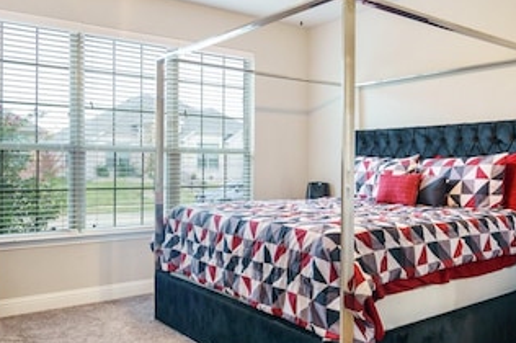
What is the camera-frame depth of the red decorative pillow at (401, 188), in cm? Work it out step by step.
Edge pixels: (377, 188), (419, 188)
Real span across the line of sight ~ 32.5 cm
Apparent span = 419 - 377 = 42 px
Focal length ~ 500 px
Depth = focal length * real span / apparent span = 500 * 32.5 / 42 = 386.9 cm
